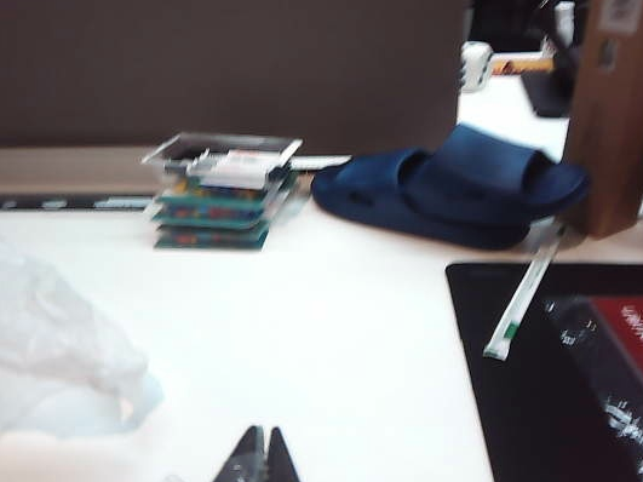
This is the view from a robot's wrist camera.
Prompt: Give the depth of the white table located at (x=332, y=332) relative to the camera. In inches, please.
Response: 19.6 in

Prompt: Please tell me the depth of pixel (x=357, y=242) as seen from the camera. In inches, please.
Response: 24.8 in

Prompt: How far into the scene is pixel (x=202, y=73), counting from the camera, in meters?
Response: 0.747 m

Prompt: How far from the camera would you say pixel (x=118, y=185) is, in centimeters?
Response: 79.9 cm

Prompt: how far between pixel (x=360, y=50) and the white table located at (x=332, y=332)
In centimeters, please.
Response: 40.0 cm

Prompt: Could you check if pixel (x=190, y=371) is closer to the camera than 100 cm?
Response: yep

